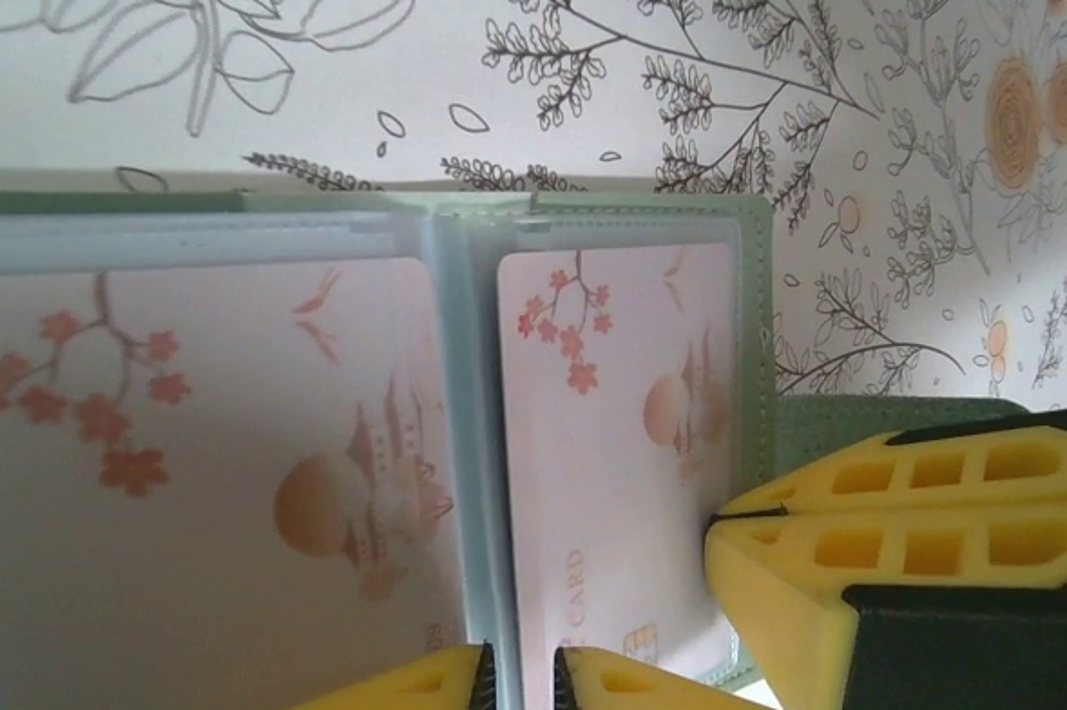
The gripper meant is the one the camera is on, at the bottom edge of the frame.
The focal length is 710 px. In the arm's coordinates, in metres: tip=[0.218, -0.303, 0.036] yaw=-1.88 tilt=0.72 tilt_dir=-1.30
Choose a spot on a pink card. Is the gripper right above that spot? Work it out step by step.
Pink card: pixel (198, 459)
Spot straight below the gripper: (469, 645)
Gap right in the image ~ -0.036 m
Gap up in the image ~ 0.031 m
Image right, in the arm's axes = (cos(yaw), sin(yaw)) = (cos(-1.88), sin(-1.88)) = (-0.304, -0.953)
Image up, in the arm's axes = (-sin(yaw), cos(yaw)) = (0.953, -0.304)
Move = gap right * image right + gap up * image up = -0.036 * (-0.304, -0.953) + 0.031 * (0.953, -0.304) = (0.040, 0.025) m
New position = tip + move = (0.218, -0.303) + (0.040, 0.025) = (0.258, -0.278) m
Distance to move = sqrt(0.040**2 + 0.025**2) = 0.047 m
Lined up (within 0.02 m)? 0.047 >= 0.02, so no
